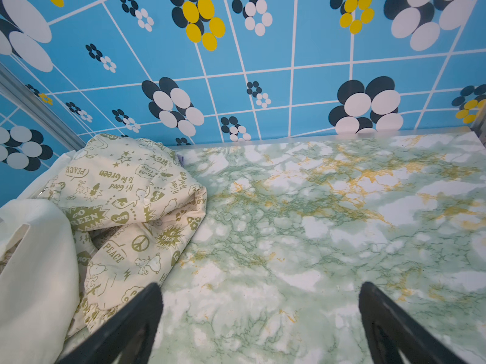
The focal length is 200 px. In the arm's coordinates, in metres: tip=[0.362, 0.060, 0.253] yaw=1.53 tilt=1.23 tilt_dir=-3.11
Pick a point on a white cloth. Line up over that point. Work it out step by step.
White cloth: pixel (21, 330)
Spot straight below the gripper: (295, 349)
Offset right in the image ≈ -0.393 m
Offset up in the image ≈ 0.027 m
Image right, in the arm's axes = (cos(yaw), sin(yaw)) = (cos(1.53), sin(1.53)) = (0.041, 0.999)
Image up, in the arm's axes = (-sin(yaw), cos(yaw)) = (-0.999, 0.041)
Move = offset right * image right + offset up * image up = -0.393 * (0.041, 0.999) + 0.027 * (-0.999, 0.041) = (-0.043, -0.392) m
New position = tip + move = (0.362, 0.060) + (-0.043, -0.392) = (0.319, -0.332) m
Length of the move = sqrt((-0.043)^2 + (-0.392)^2) = 0.394 m
Already lined up (within 0.02 m)? 0.394 >= 0.02, so no
